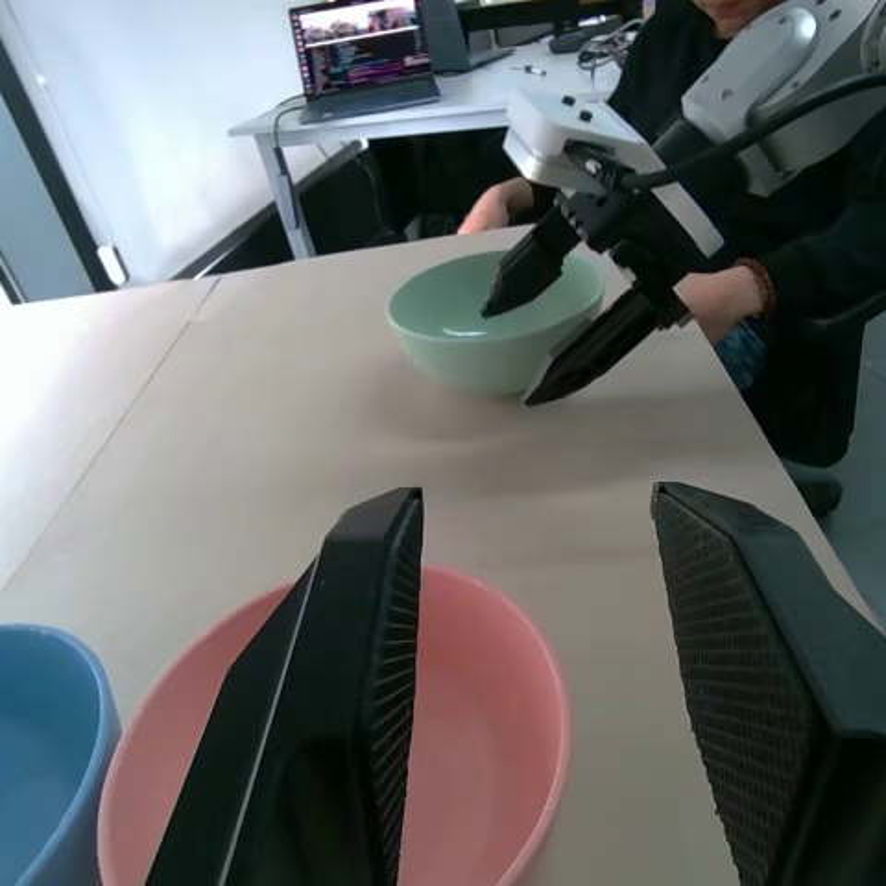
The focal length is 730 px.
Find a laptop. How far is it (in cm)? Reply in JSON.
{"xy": [359, 47], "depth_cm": 118.2}
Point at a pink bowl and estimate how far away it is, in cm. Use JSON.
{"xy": [486, 779], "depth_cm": 22.3}
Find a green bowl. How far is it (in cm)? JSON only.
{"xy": [512, 364], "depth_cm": 39.0}
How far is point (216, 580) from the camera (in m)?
0.333
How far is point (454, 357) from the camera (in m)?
0.394
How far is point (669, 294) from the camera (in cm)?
33.0
